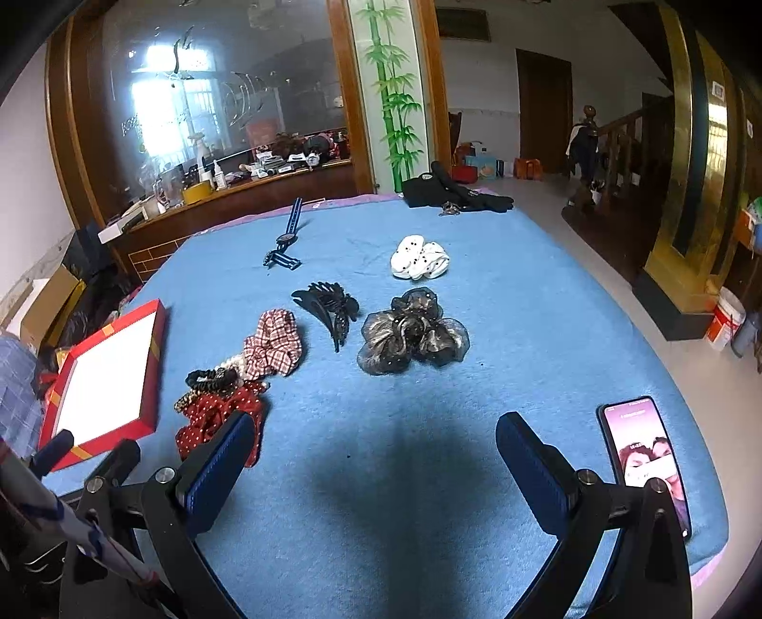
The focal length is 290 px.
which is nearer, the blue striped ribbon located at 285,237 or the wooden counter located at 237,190 the blue striped ribbon
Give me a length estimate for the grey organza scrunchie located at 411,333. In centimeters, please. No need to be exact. roughly 10 cm
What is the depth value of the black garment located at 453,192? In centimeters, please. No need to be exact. roughly 60 cm
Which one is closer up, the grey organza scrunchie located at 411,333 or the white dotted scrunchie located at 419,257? the grey organza scrunchie
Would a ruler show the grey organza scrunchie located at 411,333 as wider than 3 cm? yes
